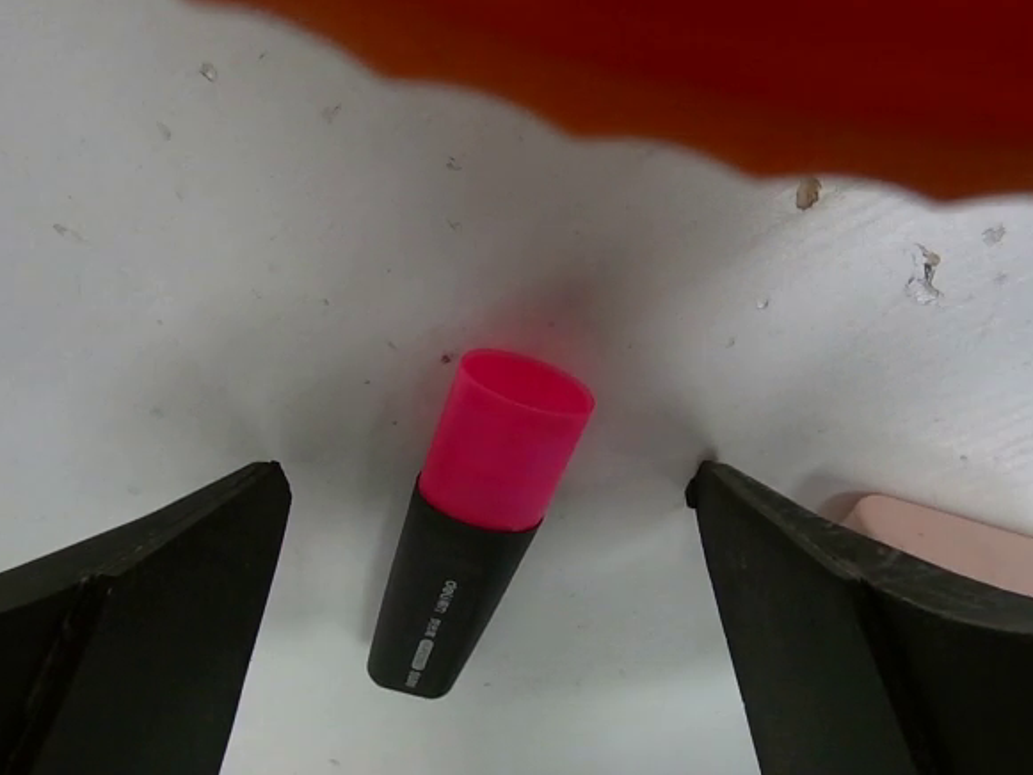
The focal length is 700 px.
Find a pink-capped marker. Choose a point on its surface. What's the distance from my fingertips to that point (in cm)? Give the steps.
Where the fingertips would meet: at (489, 477), depth ≈ 14.9 cm
Pink-capped marker: at (514, 418), depth ≈ 12.3 cm
Ahead = object depth - fingertip depth = 12.3 - 14.9 = -2.6 cm
Right of the fingertips ≈ 0.5 cm
Down from the fingertips ≈ -1.3 cm
Straight-line distance = sqrt(ahead^2 + right^2 + down^2) = sqrt((-2.6)^2 + 0.5^2 + (-1.3)^2) = 2.9 cm
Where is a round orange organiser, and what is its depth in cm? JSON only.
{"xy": [928, 79], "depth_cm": 10.2}
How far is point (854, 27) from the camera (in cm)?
9.9
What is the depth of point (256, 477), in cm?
13.5
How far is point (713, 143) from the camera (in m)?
0.109
